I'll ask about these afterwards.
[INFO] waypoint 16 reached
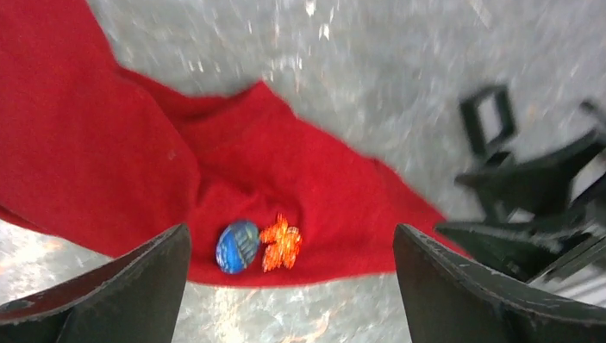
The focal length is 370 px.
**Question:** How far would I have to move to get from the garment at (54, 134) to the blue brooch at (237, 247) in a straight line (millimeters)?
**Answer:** The distance from the garment at (54, 134) to the blue brooch at (237, 247) is 147 mm.

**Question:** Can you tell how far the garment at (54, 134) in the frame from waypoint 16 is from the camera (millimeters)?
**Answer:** The range from the camera to the garment at (54, 134) in the frame from waypoint 16 is 236 mm.

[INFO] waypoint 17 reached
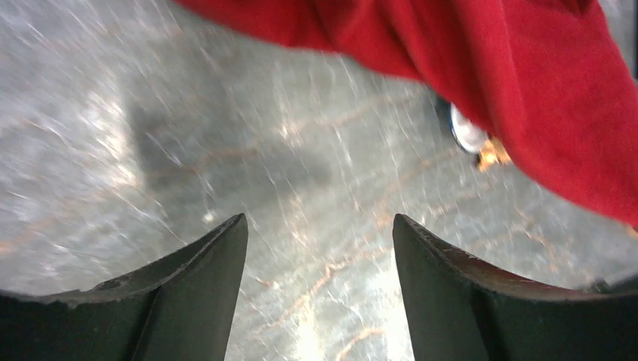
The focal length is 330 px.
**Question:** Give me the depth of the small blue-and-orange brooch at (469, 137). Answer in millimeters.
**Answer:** Looking through the camera, the small blue-and-orange brooch at (469, 137) is about 190 mm away.

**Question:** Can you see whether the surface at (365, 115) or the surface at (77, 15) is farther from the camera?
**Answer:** Between the surface at (365, 115) and the surface at (77, 15), the object deeper in the scene is the surface at (365, 115).

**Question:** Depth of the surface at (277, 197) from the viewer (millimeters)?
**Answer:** The surface at (277, 197) has a depth from the camera of 174 mm.

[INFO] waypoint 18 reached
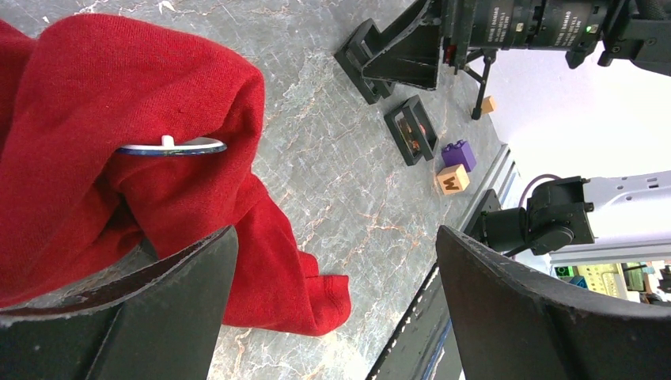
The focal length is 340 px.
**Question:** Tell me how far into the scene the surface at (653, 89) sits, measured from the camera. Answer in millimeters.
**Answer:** The distance between the camera and the surface at (653, 89) comes out to 584 mm.

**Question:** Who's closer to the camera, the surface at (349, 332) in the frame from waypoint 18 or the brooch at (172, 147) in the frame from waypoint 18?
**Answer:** Checking the surface at (349, 332) in the frame from waypoint 18 against the brooch at (172, 147) in the frame from waypoint 18, the one with less depth is the brooch at (172, 147) in the frame from waypoint 18.

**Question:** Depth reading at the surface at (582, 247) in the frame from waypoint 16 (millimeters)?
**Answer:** The z-distance from the camera to the surface at (582, 247) in the frame from waypoint 16 is 242 mm.

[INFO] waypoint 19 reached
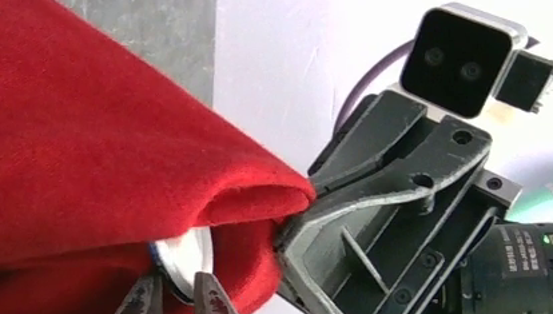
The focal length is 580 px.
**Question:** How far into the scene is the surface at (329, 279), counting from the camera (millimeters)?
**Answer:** The surface at (329, 279) is at a depth of 214 mm.

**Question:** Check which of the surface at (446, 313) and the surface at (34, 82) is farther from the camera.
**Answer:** Comparing the surface at (34, 82) and the surface at (446, 313), the more distant object is the surface at (446, 313).

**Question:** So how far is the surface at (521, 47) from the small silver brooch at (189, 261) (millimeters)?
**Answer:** The distance of the surface at (521, 47) from the small silver brooch at (189, 261) is about 195 mm.

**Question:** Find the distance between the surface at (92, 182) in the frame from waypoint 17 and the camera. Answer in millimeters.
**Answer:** The range from the camera to the surface at (92, 182) in the frame from waypoint 17 is 138 mm.

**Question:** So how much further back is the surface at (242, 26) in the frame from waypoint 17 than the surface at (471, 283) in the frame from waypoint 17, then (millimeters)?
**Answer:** The offset in depth of the surface at (242, 26) in the frame from waypoint 17 relative to the surface at (471, 283) in the frame from waypoint 17 is 64 mm.

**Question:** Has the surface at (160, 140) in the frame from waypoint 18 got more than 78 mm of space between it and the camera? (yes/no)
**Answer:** yes

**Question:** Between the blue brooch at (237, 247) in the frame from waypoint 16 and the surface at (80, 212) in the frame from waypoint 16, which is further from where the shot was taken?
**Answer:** In terms of distance to the camera, between the surface at (80, 212) in the frame from waypoint 16 and the blue brooch at (237, 247) in the frame from waypoint 16 the larger belongs to the blue brooch at (237, 247) in the frame from waypoint 16.

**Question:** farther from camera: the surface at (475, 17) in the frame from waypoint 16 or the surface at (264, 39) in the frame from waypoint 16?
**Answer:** Comparing the surface at (264, 39) in the frame from waypoint 16 and the surface at (475, 17) in the frame from waypoint 16, the more distant object is the surface at (475, 17) in the frame from waypoint 16.

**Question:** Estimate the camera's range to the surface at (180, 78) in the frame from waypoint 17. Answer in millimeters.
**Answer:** Relative to the camera, the surface at (180, 78) in the frame from waypoint 17 sits at a depth of 140 mm.

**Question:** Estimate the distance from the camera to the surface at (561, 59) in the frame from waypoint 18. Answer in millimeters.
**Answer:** The surface at (561, 59) in the frame from waypoint 18 is at a depth of 630 mm.

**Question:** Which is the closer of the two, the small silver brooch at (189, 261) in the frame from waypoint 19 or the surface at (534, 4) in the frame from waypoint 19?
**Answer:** In the comparison between the small silver brooch at (189, 261) in the frame from waypoint 19 and the surface at (534, 4) in the frame from waypoint 19, the closer to the camera is the small silver brooch at (189, 261) in the frame from waypoint 19.

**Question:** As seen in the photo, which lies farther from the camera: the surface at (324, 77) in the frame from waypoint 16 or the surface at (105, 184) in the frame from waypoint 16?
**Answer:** In terms of distance to the camera, between the surface at (324, 77) in the frame from waypoint 16 and the surface at (105, 184) in the frame from waypoint 16 the larger belongs to the surface at (324, 77) in the frame from waypoint 16.

